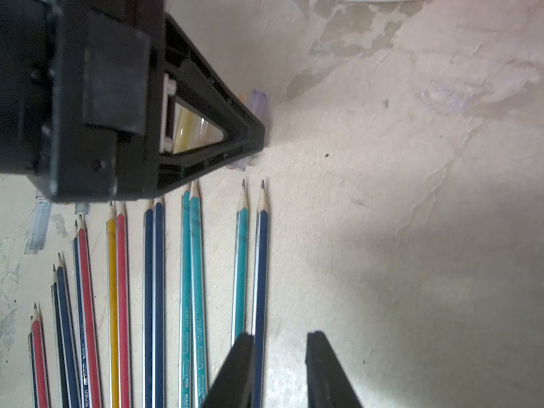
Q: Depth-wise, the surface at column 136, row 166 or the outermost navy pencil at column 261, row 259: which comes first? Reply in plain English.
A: Out of the surface at column 136, row 166 and the outermost navy pencil at column 261, row 259, closest to the camera is the surface at column 136, row 166.
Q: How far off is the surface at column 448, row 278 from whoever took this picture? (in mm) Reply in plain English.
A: The distance between the lens and the surface at column 448, row 278 is 117 mm.
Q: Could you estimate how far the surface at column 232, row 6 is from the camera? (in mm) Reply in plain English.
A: From where the picture was taken, the surface at column 232, row 6 is about 210 mm away.
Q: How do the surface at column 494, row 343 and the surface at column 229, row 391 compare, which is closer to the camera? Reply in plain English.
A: Looking at the surface at column 494, row 343 and the surface at column 229, row 391, what sits nearer the lens is the surface at column 229, row 391.
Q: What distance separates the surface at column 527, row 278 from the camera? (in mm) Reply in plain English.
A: Seen from the camera, the surface at column 527, row 278 lies at a depth of 104 mm.
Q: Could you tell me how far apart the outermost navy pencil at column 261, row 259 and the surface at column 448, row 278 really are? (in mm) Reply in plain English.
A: The outermost navy pencil at column 261, row 259 and the surface at column 448, row 278 sit about 94 mm from each other.
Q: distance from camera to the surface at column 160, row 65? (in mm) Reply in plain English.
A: The estimated depth of the surface at column 160, row 65 from the camera is 101 mm.
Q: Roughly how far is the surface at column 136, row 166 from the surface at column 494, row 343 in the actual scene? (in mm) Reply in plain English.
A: The surface at column 136, row 166 and the surface at column 494, row 343 sit about 151 mm from each other.
